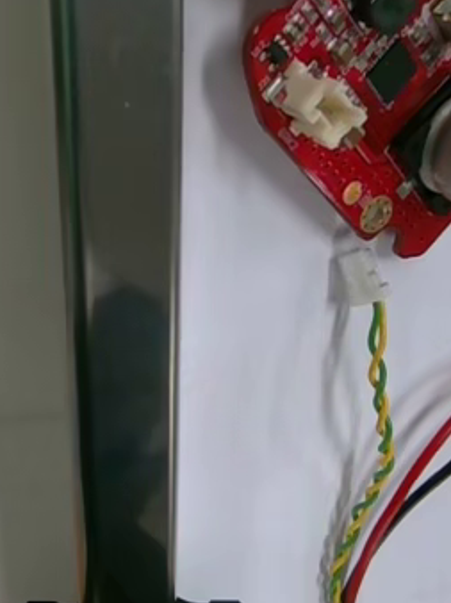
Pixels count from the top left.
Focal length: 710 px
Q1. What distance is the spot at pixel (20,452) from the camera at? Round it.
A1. 11 centimetres.

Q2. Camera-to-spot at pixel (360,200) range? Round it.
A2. 12 centimetres.

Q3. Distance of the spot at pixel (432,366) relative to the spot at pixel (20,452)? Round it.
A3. 8 centimetres.

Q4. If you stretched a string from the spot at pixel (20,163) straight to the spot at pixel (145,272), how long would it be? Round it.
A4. 3 centimetres.

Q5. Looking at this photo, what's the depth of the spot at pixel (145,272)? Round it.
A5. 7 centimetres.

